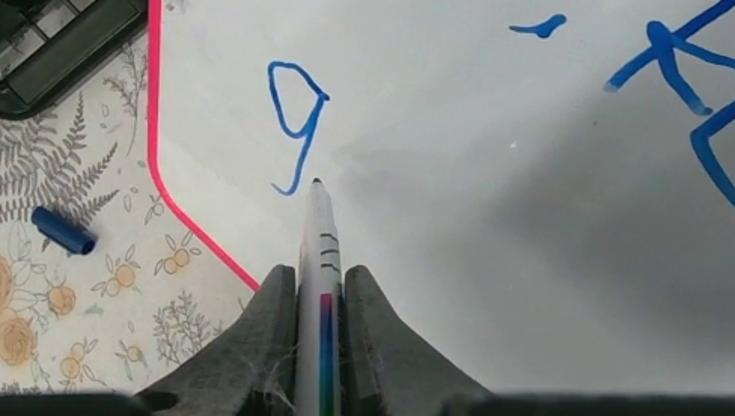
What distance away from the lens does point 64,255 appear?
1.204 feet

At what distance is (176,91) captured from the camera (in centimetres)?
26.1

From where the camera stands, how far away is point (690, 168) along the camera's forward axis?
5.54 inches

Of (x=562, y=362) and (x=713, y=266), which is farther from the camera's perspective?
(x=562, y=362)

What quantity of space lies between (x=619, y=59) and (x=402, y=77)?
60mm

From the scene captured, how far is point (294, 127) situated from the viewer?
22.2 centimetres

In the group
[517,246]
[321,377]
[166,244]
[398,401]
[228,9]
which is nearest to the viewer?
[398,401]

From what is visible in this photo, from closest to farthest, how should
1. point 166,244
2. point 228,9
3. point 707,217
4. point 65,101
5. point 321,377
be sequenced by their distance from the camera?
1. point 321,377
2. point 707,217
3. point 228,9
4. point 166,244
5. point 65,101

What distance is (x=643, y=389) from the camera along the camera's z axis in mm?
182

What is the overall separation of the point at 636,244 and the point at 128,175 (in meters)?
0.29

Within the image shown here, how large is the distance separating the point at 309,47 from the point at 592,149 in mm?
89

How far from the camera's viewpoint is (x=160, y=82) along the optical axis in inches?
10.45

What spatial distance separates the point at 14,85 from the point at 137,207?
4.15 inches

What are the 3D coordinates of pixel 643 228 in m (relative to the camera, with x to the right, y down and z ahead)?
(0.064, 0.005, 0.155)

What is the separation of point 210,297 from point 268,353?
257mm

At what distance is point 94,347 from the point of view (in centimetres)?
35.3

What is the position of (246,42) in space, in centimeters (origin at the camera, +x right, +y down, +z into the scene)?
(-4.1, -5.5, 21.6)

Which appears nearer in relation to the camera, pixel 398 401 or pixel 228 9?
pixel 398 401

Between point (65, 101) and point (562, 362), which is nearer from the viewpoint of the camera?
point (562, 362)

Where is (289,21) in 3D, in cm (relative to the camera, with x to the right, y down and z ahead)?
(-2.4, -5.7, 19.6)

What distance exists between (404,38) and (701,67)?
72 mm

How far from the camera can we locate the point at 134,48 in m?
0.38

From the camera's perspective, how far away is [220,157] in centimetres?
26.6
